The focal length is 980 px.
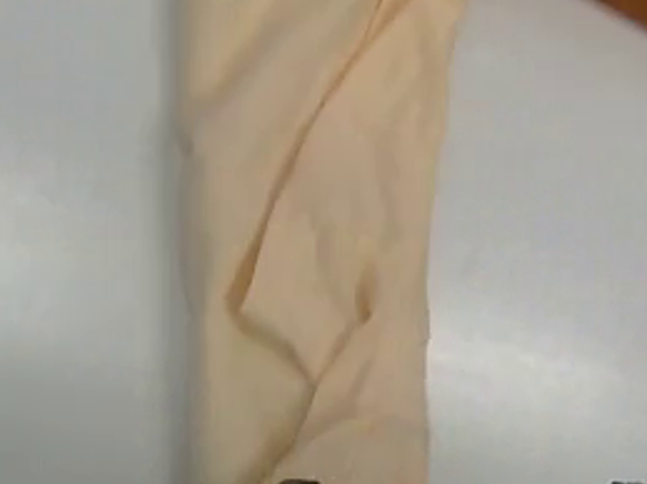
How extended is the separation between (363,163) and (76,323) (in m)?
0.106

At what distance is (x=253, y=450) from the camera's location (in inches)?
12.75

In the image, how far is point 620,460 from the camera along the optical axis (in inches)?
14.46

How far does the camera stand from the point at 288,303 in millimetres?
329

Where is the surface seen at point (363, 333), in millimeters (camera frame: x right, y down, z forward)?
(14, 31, 339)

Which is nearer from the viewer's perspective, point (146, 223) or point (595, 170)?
point (146, 223)

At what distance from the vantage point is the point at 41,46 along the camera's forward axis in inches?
12.57

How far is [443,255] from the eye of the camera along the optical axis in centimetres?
35.3

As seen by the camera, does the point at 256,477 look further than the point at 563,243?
No

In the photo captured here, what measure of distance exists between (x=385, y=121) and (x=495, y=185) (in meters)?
0.048

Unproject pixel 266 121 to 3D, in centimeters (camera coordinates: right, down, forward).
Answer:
(-1.7, -3.8, 33.4)

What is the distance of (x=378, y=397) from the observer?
13.34 inches

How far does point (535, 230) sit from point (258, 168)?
0.106 m

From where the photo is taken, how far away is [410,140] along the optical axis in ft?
1.147

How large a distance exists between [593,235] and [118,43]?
18.0cm

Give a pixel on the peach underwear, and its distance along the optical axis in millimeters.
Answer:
[316,280], 334 millimeters

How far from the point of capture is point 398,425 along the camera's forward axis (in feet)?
1.117
